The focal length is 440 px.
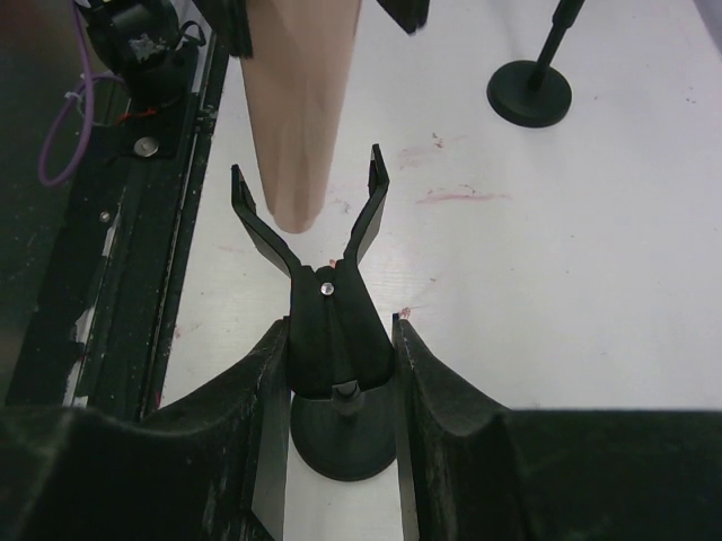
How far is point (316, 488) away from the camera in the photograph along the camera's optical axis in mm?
388

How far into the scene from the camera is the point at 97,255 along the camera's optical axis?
1.563ft

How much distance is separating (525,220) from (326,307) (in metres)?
0.431

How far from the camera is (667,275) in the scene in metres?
0.485

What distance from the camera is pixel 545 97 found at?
573 mm

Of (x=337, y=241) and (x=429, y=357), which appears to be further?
(x=337, y=241)

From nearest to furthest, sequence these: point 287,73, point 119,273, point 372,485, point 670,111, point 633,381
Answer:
1. point 287,73
2. point 372,485
3. point 633,381
4. point 119,273
5. point 670,111

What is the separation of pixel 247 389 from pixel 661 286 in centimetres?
52.2

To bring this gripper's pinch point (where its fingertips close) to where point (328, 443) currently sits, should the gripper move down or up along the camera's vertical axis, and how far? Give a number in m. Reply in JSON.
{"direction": "down", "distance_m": 0.132}

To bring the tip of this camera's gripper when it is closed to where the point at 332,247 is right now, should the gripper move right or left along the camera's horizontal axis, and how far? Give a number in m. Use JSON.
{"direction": "left", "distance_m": 0.029}

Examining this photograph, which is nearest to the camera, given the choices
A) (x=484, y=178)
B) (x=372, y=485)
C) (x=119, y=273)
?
(x=372, y=485)

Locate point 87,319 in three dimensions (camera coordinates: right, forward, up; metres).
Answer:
(-0.281, 0.446, -0.047)

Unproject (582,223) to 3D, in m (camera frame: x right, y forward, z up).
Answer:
(0.253, 0.510, 0.057)

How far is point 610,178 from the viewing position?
1.766 ft

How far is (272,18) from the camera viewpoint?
0.116 metres

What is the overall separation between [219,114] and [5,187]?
0.261 meters

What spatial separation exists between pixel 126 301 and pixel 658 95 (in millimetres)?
720

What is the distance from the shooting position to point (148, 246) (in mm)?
485

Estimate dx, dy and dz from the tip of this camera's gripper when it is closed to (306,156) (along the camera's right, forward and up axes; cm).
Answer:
(-1.7, 2.6, 6.6)

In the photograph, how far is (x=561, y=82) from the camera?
584 millimetres

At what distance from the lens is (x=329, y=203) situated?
513 mm

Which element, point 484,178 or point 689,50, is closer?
point 484,178

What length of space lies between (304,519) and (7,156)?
0.540 metres

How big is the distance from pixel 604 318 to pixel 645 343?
1.83 inches

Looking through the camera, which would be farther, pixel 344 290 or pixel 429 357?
pixel 344 290

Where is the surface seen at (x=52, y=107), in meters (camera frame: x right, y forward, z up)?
(-0.400, 0.561, 0.212)

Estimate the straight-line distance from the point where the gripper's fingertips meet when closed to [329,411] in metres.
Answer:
0.278
